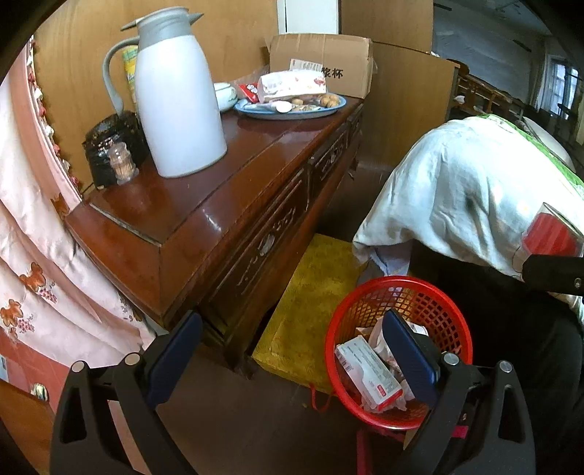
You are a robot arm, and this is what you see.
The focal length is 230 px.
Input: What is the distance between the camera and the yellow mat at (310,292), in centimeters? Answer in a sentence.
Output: In this image, the depth of the yellow mat at (310,292) is roughly 49.0 centimeters.
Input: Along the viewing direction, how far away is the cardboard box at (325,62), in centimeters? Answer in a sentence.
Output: Measured from the camera, the cardboard box at (325,62) is 61.4 centimeters away.
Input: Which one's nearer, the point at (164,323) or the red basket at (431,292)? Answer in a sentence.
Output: Looking at the point at (164,323) and the red basket at (431,292), the camera sits closer to the point at (164,323).
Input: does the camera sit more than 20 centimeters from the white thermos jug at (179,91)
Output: Yes
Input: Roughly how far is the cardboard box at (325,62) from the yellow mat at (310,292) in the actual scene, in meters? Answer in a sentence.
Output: The real-world distance between the cardboard box at (325,62) and the yellow mat at (310,292) is approximately 0.799 meters.
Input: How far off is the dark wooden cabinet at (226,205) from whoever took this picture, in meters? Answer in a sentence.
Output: The dark wooden cabinet at (226,205) appears at a camera distance of 0.280 meters.
